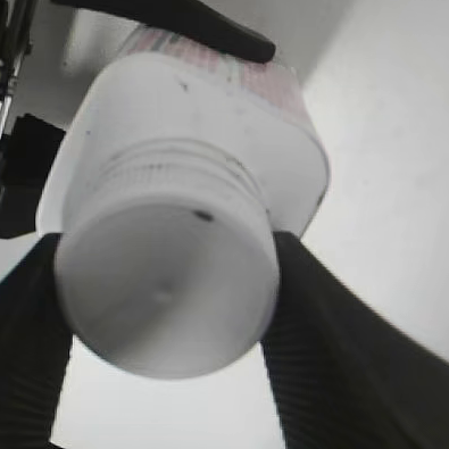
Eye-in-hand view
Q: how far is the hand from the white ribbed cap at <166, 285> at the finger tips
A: 2.8 cm.
